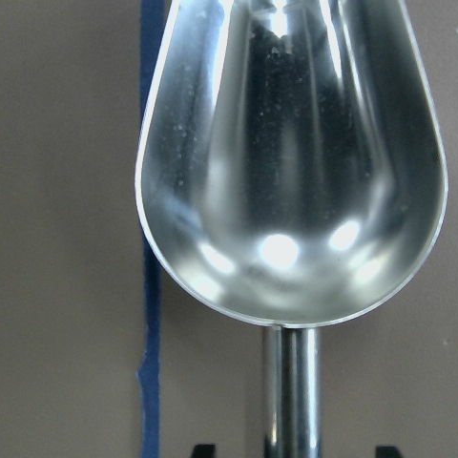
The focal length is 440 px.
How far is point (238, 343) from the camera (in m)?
0.183
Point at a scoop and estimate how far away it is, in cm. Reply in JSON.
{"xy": [291, 178], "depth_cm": 16.1}
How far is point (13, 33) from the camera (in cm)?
18.3
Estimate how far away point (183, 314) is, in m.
0.183
